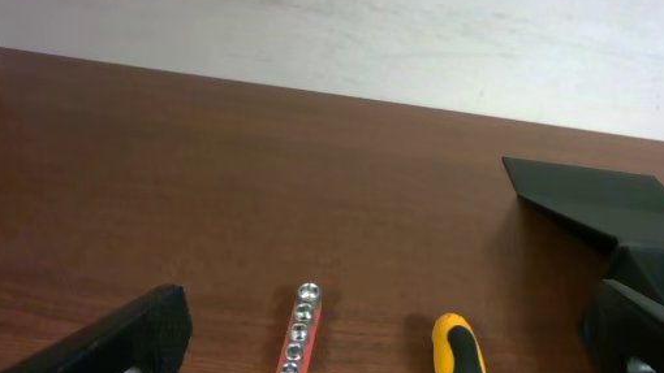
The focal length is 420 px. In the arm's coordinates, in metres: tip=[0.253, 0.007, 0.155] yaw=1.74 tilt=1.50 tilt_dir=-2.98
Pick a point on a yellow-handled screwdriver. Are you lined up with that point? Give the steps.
Yellow-handled screwdriver: pixel (458, 356)
Going straight down, the gripper lands: below the image
Gap right in the image ≈ 0.060 m
Gap up in the image ≈ 0.086 m
Image right, in the arm's axes = (cos(yaw), sin(yaw)) = (cos(1.74), sin(1.74)) = (-0.168, 0.986)
Image up, in the arm's axes = (-sin(yaw), cos(yaw)) = (-0.986, -0.168)
Move = gap right × image right + gap up × image up = 0.060 × (-0.168, 0.986) + 0.086 × (-0.986, -0.168) = (-0.095, 0.045) m
Goal = tip + move = (0.253, 0.007) + (-0.095, 0.045) = (0.158, 0.052) m
Distance to move = √((-0.095)² + 0.045²) = 0.105 m
Lined up (within 0.02 m)? 0.105 ≥ 0.02, so no
